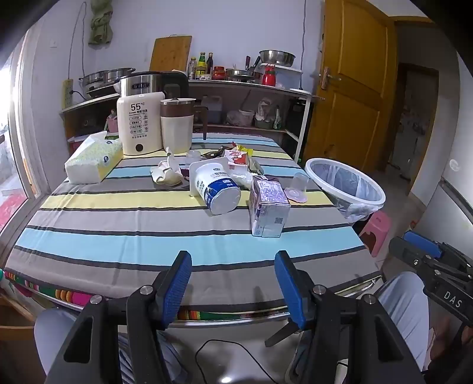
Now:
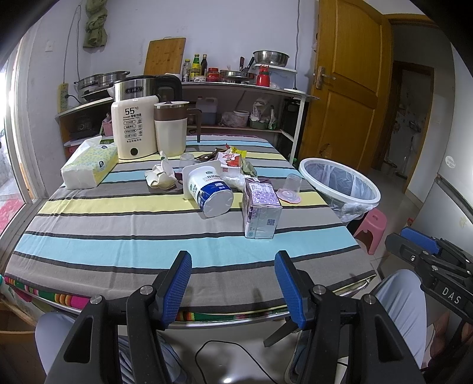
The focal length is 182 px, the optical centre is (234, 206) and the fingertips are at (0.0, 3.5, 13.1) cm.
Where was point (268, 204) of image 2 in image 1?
[277, 202]
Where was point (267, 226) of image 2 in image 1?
[275, 224]
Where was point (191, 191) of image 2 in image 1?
[198, 187]
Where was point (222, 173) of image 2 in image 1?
[229, 171]
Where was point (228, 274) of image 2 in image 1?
[235, 273]
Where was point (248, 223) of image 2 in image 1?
[256, 221]
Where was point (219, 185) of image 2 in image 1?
[227, 182]
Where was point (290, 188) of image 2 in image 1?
[297, 188]
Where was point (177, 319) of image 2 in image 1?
[180, 318]
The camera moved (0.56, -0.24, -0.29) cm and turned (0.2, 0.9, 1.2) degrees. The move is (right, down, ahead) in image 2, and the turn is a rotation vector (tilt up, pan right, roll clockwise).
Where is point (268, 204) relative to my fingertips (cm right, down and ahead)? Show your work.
In image 1: (277, 202)
Lens distortion: small
Corrected for the turn = (277, 202) rotated by (-0.2, -0.9, -1.2) degrees = (274, 202)
Disparity in x = 274 - 268 = 6 px, too small to triangulate
Depth by eye ~ 20.3 cm
Right of the camera = (x - centre x) * depth / focal length = (268 - 234) * 20.3 / 182 = 3.8 cm
Down from the camera = (y - centre y) * depth / focal length = (204 - 206) * 20.3 / 182 = -0.2 cm
Offset = (right, down, depth) - fingertips = (3.8, -0.2, 20.3) - (0.0, 3.5, 13.1) = (3.8, -3.7, 7.2) cm
Between the fingers? no
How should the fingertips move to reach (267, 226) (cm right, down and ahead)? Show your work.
In image 1: (275, 224)
Lens distortion: small
Corrected for the turn = (275, 224) rotated by (-0.2, -0.9, -1.2) degrees = (272, 224)
Disparity in x = 272 - 267 = 5 px, too small to triangulate
Depth by eye ~ 21.8 cm
Right of the camera = (x - centre x) * depth / focal length = (267 - 234) * 21.8 / 182 = 4.0 cm
Down from the camera = (y - centre y) * depth / focal length = (226 - 206) * 21.8 / 182 = 2.4 cm
Offset = (right, down, depth) - fingertips = (4.0, 2.4, 21.8) - (0.0, 3.5, 13.1) = (4.0, -1.1, 8.7) cm
Between the fingers? no
